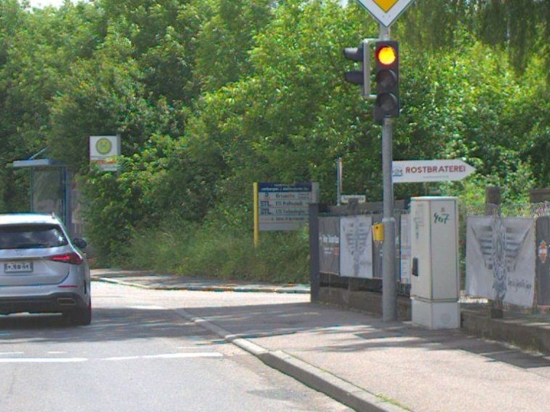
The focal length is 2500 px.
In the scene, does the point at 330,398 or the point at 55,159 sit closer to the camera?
the point at 330,398

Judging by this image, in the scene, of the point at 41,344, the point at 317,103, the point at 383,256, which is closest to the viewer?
the point at 41,344

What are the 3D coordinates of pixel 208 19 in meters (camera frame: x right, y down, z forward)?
(-1.78, -4.99, 67.25)

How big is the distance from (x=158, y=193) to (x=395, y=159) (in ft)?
35.1

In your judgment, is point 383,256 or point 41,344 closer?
point 41,344

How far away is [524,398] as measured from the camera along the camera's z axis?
57.7ft

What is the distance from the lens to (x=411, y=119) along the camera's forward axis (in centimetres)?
5548

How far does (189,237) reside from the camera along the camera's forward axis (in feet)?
204

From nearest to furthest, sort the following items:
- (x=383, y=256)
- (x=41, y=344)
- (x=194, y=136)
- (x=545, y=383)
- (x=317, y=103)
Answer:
(x=545, y=383), (x=41, y=344), (x=383, y=256), (x=317, y=103), (x=194, y=136)

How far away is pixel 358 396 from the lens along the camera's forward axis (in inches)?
744

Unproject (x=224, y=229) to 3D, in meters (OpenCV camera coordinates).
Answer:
(-1.24, 0.58, 61.52)

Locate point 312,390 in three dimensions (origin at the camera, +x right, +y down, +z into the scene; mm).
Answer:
(303, 1501, 20406)

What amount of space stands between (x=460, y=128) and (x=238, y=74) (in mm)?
6395

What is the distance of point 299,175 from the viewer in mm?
56566

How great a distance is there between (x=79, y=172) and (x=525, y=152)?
18.9 m

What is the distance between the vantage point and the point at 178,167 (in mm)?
64990

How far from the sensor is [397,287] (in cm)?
3060

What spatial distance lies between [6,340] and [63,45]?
1792 inches

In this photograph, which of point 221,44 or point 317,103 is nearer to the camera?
point 317,103

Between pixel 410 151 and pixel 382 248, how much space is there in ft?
75.6

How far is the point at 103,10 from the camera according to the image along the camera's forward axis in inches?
2751

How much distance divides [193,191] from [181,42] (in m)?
6.50

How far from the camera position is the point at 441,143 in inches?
2212
